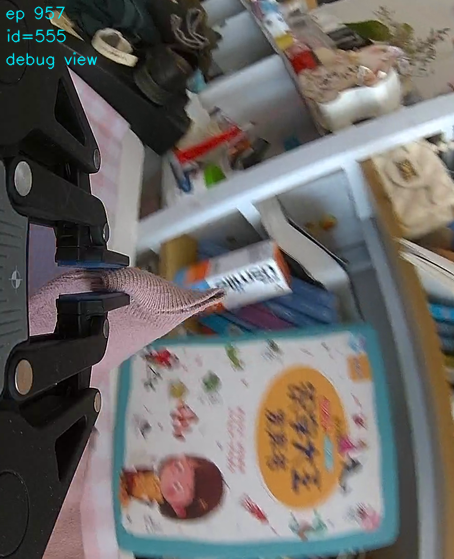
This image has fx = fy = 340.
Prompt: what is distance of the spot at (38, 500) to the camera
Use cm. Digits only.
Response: 5.0

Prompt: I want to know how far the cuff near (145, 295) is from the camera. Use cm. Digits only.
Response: 13.6

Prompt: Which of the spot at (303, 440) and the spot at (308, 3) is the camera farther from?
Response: spot at (308, 3)

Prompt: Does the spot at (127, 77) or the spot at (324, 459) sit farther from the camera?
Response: spot at (127, 77)

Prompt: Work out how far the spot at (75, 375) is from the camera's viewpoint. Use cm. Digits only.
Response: 8.2

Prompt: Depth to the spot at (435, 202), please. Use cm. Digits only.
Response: 30.7

